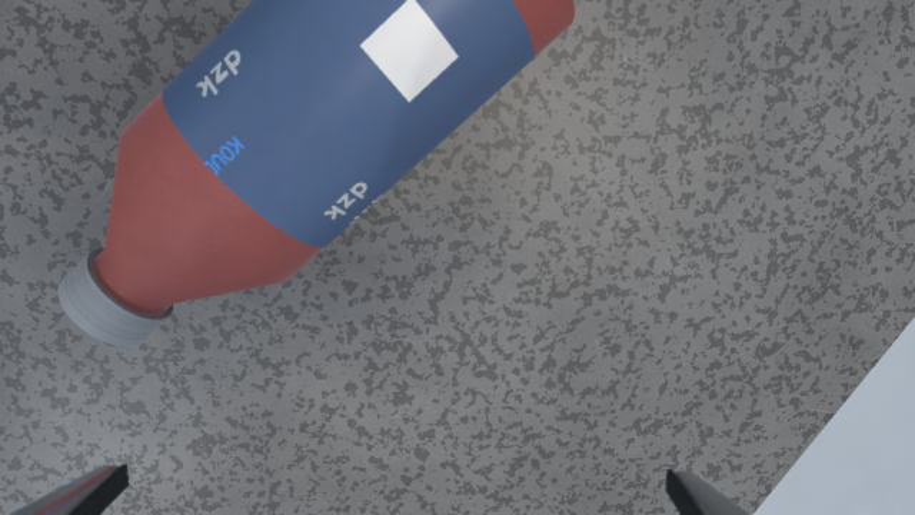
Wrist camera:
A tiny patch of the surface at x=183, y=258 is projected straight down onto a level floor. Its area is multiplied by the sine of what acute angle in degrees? 57
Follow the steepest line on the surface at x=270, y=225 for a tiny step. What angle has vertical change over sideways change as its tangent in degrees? 29
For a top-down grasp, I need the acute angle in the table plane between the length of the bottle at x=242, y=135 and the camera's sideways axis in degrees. 41
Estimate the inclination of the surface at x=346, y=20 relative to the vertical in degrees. 76
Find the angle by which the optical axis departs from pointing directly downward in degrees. 16
